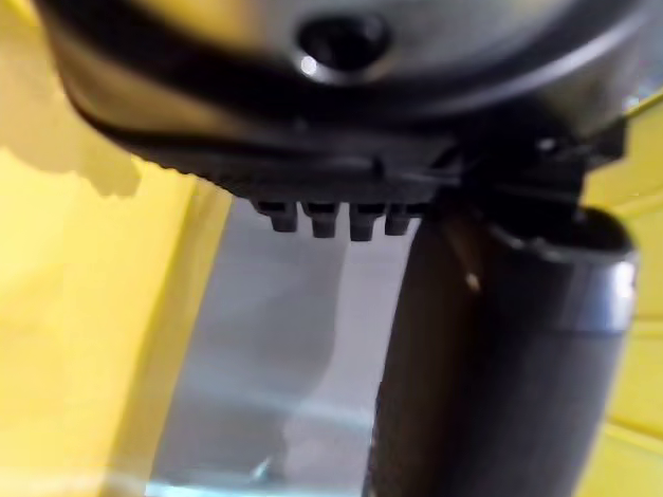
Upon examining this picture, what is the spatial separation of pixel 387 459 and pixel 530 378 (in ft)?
0.127

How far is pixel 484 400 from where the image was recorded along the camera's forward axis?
0.047 metres

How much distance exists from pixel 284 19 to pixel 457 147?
32 millimetres

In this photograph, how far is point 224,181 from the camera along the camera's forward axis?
0.068 meters

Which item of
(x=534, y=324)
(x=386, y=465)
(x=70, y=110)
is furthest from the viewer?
(x=70, y=110)

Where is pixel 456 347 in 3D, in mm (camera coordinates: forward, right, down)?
(50, 20, 16)

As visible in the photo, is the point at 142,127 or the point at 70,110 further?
the point at 70,110

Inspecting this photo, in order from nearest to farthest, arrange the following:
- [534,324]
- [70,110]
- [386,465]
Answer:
[534,324] → [386,465] → [70,110]

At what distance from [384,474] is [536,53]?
0.082 m

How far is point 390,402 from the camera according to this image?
67 mm

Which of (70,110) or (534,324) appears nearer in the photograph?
(534,324)

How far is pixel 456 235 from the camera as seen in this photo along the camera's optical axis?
0.053 m

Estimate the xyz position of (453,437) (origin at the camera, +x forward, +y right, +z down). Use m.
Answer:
(0.050, 0.020, 0.031)

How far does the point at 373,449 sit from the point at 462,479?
0.103 feet

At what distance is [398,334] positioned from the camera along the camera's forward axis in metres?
0.068

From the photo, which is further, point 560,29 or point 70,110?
point 70,110

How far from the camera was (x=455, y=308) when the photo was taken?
0.050 metres

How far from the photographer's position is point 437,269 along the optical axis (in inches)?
2.19

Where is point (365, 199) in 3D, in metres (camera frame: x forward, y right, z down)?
(0.077, 0.008, -0.012)

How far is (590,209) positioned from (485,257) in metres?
0.024

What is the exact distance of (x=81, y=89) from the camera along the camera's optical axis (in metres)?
0.051

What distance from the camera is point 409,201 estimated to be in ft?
0.248

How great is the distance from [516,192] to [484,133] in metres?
0.012
